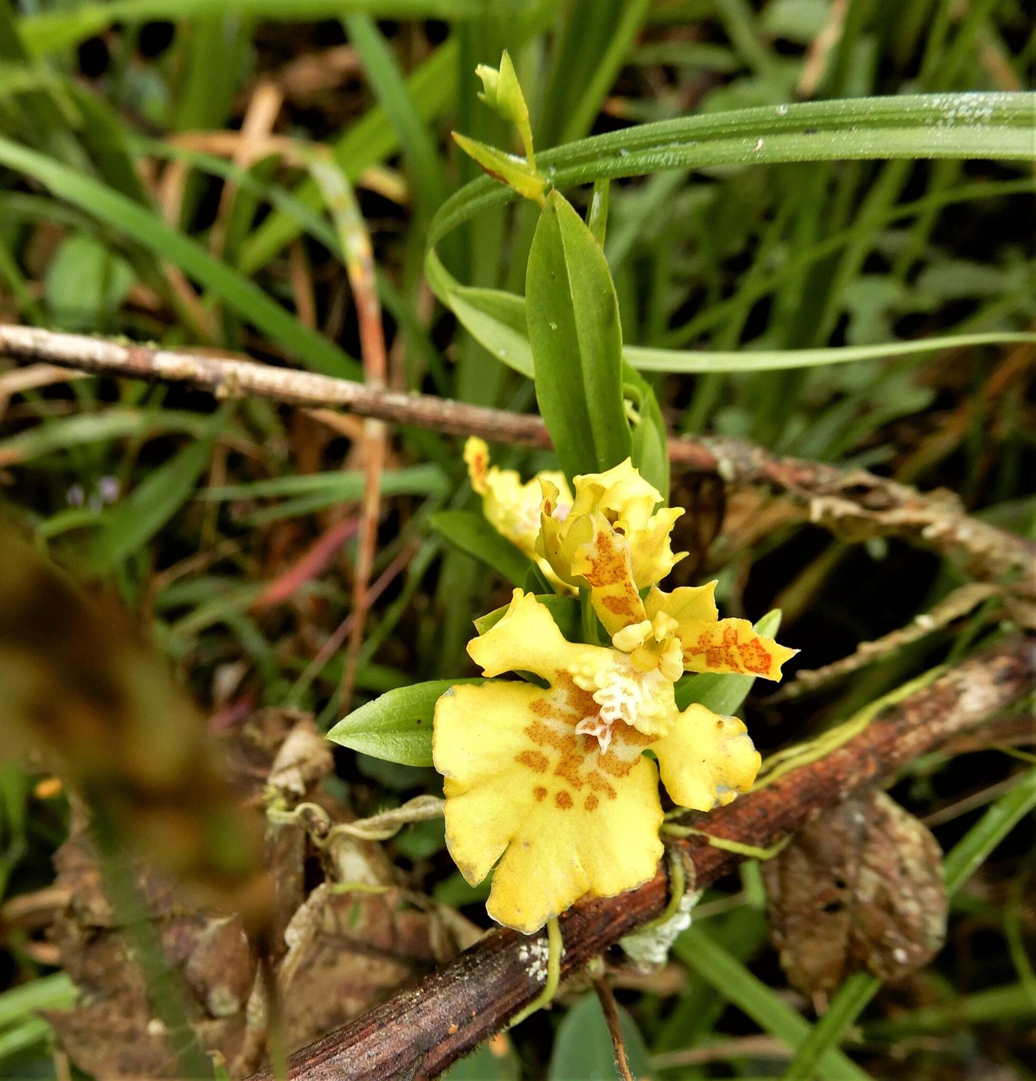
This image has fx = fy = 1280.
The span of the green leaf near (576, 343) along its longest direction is 1.2 inches.
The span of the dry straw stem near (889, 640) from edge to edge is 0.1 inches.
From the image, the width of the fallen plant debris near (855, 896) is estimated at 0.9 inches.
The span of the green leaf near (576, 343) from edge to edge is 0.4 inches.
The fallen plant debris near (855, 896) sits 6.6 inches from the camera.
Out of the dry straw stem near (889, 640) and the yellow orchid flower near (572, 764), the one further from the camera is the dry straw stem.
